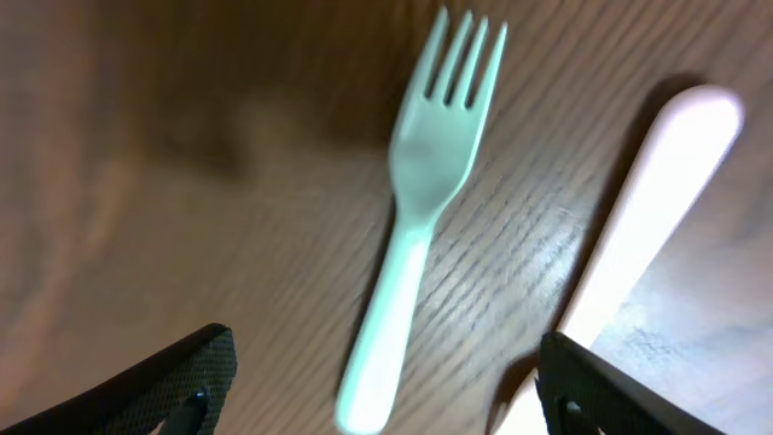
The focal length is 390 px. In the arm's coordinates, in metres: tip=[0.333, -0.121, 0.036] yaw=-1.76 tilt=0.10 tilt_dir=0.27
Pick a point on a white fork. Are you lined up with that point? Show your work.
White fork: at (439, 128)
Going straight down, the gripper lands at: (389, 271)
Error right in the picture ≈ 0.015 m
Error up in the picture ≈ 0.051 m
Picture right, in the arm's axes = (cos(yaw), sin(yaw)) = (cos(-1.76), sin(-1.76)) = (-0.188, -0.982)
Picture up, in the arm's axes = (-sin(yaw), cos(yaw)) = (0.982, -0.188)
Move = error right × picture right + error up × picture up = 0.015 × (-0.188, -0.982) + 0.051 × (0.982, -0.188) = (0.047, -0.024) m
Target = tip + move = (0.333, -0.121) + (0.047, -0.024) = (0.380, -0.145) m
Distance to move = √(0.047² + (-0.024)²) = 0.053 m
Lined up (within 0.02 m)? 0.053 ≥ 0.02, so no
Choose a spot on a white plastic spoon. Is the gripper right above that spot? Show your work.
White plastic spoon: at (696, 127)
Going straight down, the gripper lands at: (389, 271)
Error right in the picture ≈ 0.090 m
Error up in the picture ≈ 0.052 m
Picture right, in the arm's axes = (cos(yaw), sin(yaw)) = (cos(-1.76), sin(-1.76)) = (-0.188, -0.982)
Picture up, in the arm's axes = (-sin(yaw), cos(yaw)) = (0.982, -0.188)
Move = error right × picture right + error up × picture up = 0.090 × (-0.188, -0.982) + 0.052 × (0.982, -0.188) = (0.034, -0.098) m
Target = tip + move = (0.333, -0.121) + (0.034, -0.098) = (0.367, -0.219) m
Distance to move = √(0.034² + (-0.098)²) = 0.104 m
Lined up (within 0.02 m)? 0.104 ≥ 0.02, so no
